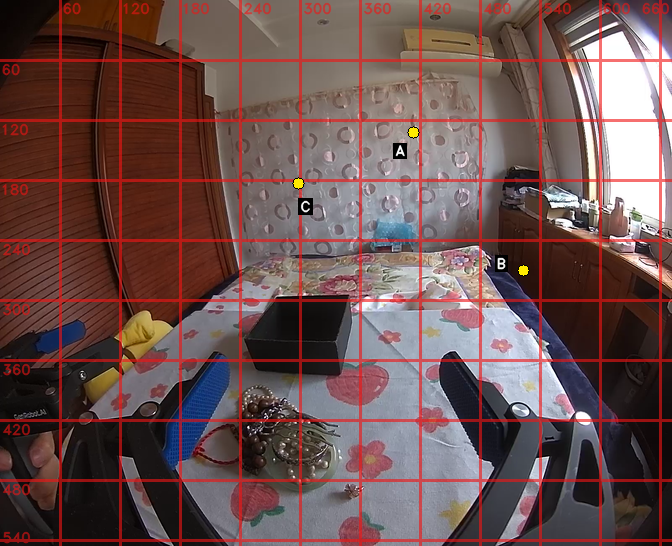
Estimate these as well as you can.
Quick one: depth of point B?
Roughly 1.56 meters.

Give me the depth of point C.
Roughly 2.12 meters from the viewpoint.

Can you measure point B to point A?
1.39 meters or so.

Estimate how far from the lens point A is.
Maybe 1.79 meters.

